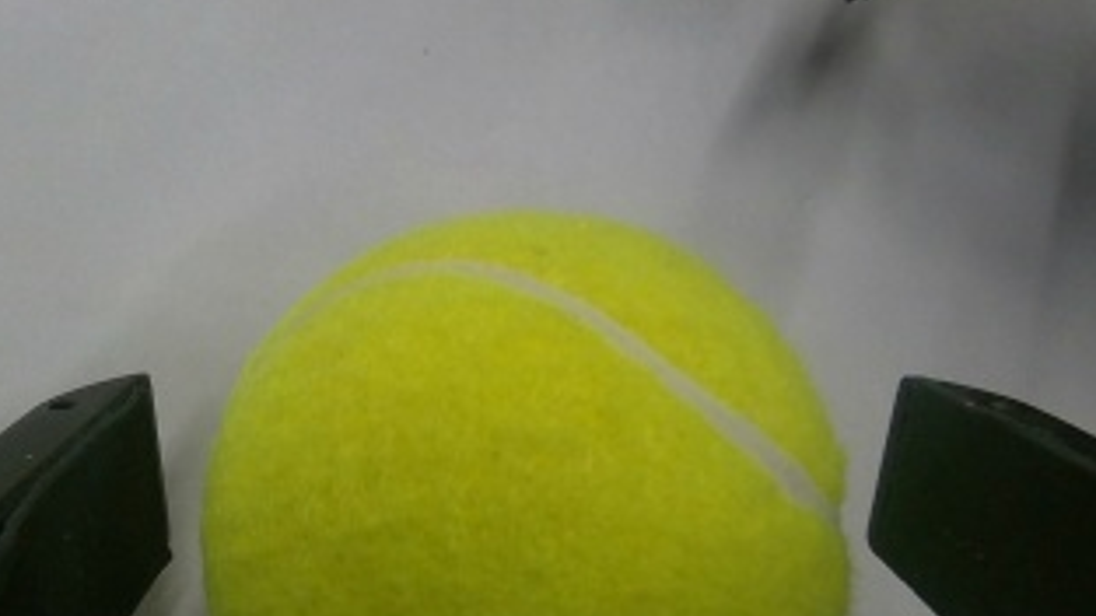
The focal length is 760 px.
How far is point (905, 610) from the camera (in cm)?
13.5
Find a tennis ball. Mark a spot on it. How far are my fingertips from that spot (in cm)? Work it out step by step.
Where the fingertips would meet: pixel (505, 409), depth ~ 11.2 cm
Tennis ball: pixel (523, 544), depth ~ 5.3 cm
Ahead = object depth - fingertip depth = 5.3 - 11.2 = -5.9 cm
Right of the fingertips ~ -0.4 cm
Down from the fingertips ~ 0.8 cm
Total distance = sqrt(ahead**2 + right**2 + down**2) = sqrt((-5.9)**2 + (-0.4)**2 + 0.8**2) = 6.0 cm
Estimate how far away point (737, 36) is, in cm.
17.8
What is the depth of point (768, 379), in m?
0.064
